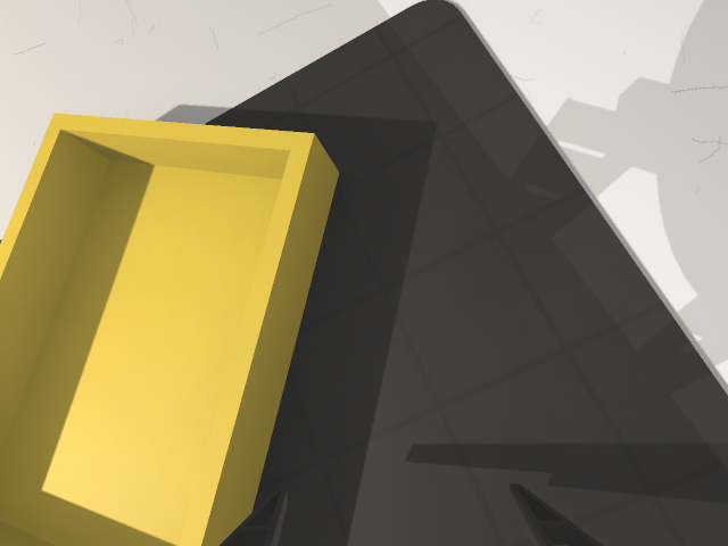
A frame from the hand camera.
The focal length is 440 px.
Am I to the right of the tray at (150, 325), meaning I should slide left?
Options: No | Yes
Yes

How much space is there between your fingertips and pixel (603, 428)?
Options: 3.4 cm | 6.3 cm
6.3 cm

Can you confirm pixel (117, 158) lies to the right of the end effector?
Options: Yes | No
No

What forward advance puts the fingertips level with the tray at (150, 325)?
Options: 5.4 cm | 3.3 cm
5.4 cm

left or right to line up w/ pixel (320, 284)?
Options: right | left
left

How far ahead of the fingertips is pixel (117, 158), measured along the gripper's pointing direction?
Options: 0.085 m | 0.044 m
0.085 m

